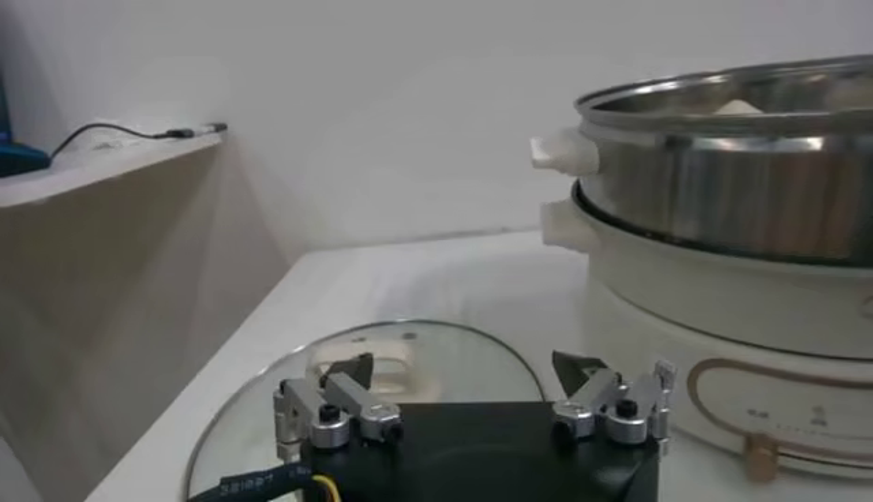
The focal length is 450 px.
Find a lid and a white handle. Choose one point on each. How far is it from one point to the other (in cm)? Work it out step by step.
Lid: pixel (441, 362), depth ≈ 41.9 cm
White handle: pixel (565, 154), depth ≈ 30.9 cm
Gap in the image plane ≈ 18.9 cm
Depth gap = 41.9 - 30.9 = 11.0 cm
Straight-line distance = √(gap in the image plane² + depth gap²) = √(18.9² + 11.0²) = 21.9 cm
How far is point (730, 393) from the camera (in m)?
0.266
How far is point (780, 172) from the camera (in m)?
0.208
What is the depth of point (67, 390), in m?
0.907
